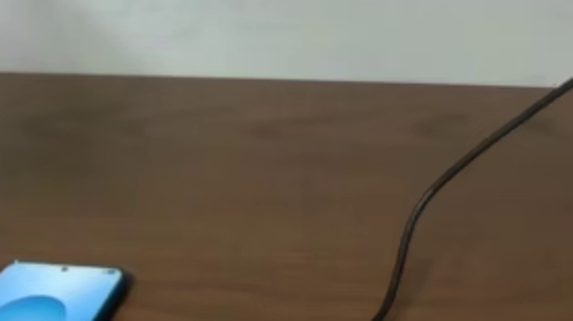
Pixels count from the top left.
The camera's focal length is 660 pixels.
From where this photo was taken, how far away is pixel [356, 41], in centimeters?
60.6 cm
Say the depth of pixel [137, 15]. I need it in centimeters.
63.0 cm
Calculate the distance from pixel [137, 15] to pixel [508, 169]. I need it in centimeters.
36.5 cm
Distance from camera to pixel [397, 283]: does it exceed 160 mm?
yes
